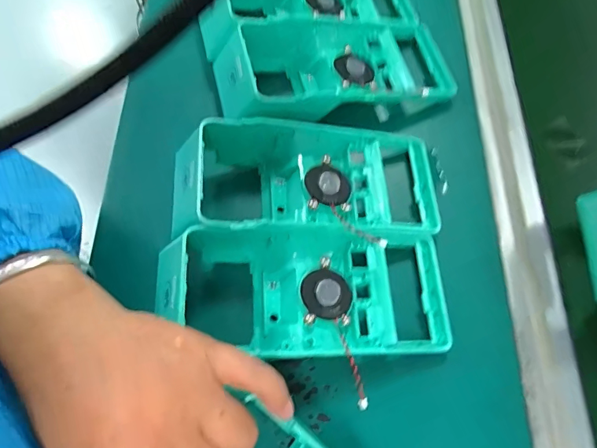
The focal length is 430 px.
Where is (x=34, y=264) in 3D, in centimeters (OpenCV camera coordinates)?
(-13.9, 2.1, 22.6)

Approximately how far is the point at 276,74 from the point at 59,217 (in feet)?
0.689

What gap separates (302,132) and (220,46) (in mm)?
104

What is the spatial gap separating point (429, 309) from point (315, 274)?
7.8 cm

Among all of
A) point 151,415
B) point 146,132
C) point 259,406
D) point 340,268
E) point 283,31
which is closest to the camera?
point 151,415

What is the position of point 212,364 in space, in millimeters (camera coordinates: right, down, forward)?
(-42, 68, 208)

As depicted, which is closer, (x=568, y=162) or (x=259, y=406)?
(x=259, y=406)

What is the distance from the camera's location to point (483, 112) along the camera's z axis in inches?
13.83

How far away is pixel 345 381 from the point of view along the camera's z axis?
0.914ft

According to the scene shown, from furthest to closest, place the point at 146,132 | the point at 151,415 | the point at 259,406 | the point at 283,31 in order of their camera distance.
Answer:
the point at 146,132 → the point at 283,31 → the point at 259,406 → the point at 151,415

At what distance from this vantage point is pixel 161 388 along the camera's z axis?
0.642ft

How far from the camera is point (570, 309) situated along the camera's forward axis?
299 mm

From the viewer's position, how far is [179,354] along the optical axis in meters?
0.207

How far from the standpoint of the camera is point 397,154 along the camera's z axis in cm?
33.9

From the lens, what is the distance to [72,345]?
0.659 ft

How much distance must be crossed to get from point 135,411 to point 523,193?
1.001 feet

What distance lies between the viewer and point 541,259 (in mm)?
312

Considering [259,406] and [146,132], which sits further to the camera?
[146,132]

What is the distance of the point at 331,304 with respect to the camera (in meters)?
0.273

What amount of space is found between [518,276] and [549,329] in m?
0.039

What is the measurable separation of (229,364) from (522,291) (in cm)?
21.2

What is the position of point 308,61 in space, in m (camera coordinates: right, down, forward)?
(0.008, -0.136, 0.357)

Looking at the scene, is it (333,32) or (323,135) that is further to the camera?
(333,32)
